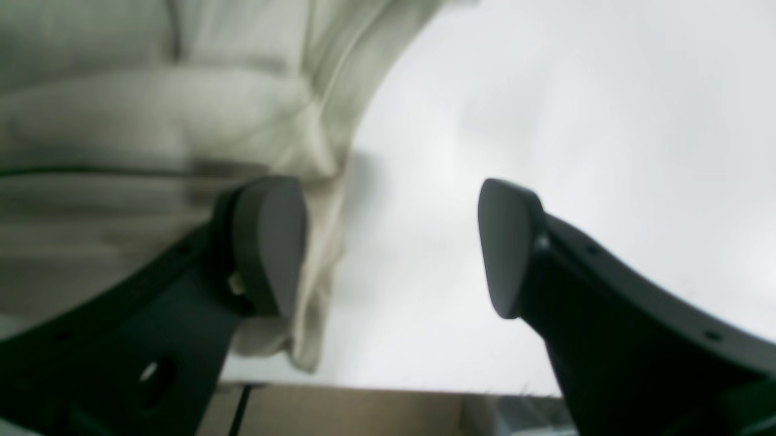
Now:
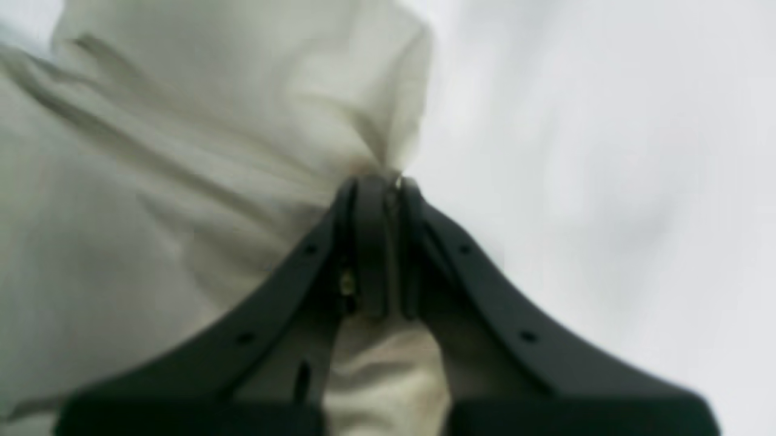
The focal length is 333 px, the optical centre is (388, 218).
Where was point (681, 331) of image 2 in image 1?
out of view
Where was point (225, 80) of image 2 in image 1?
out of view
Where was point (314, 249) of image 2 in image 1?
on the gripper
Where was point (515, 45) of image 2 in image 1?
out of view
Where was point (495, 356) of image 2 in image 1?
on the gripper
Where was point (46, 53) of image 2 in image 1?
out of view
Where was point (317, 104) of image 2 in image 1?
out of view
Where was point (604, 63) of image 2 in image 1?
out of view
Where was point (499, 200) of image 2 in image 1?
out of view
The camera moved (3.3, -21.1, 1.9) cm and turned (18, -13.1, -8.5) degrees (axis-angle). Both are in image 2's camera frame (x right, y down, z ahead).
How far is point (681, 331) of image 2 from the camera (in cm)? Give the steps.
Same point in image 1: out of view, so can't triangulate
Depth by eye ~ 15.5 cm
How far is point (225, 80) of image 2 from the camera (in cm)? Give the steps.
Same point in image 1: out of view, so can't triangulate
Depth by eye ~ 12.6 cm
